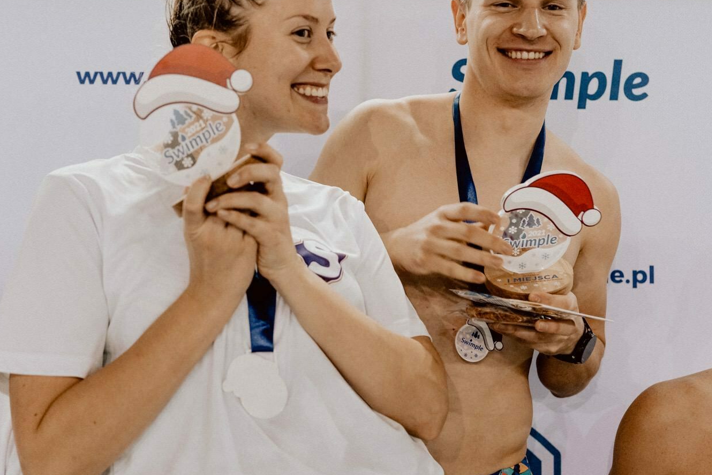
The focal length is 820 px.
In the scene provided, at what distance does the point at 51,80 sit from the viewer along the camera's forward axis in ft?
8.11

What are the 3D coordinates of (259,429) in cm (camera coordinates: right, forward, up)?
(-16, 139, -32)

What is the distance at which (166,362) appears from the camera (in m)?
1.30

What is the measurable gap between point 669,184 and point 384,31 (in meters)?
1.01

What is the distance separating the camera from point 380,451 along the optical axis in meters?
1.47

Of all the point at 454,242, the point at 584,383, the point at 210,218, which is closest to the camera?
the point at 210,218

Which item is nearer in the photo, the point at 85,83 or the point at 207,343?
the point at 207,343

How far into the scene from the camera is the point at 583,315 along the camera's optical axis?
165 cm

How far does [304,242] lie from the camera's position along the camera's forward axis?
4.96ft

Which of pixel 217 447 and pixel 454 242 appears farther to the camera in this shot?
pixel 454 242

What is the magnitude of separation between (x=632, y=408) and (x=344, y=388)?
120 cm

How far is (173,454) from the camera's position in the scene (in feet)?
4.58

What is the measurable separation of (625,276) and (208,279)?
1640mm

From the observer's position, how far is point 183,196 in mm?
1457

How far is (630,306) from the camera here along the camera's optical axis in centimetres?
256

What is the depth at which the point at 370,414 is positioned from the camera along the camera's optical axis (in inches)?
57.5

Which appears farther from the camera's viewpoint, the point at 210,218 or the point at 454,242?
the point at 454,242

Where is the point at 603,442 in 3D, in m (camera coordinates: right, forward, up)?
(0.75, 2.54, -0.62)

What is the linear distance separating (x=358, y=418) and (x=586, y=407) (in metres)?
1.31

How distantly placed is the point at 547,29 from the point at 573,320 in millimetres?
763

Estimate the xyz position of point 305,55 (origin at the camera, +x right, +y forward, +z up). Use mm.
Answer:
(-96, 1563, 350)

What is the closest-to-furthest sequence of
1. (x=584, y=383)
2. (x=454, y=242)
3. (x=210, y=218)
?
1. (x=210, y=218)
2. (x=454, y=242)
3. (x=584, y=383)

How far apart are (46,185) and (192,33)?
42cm
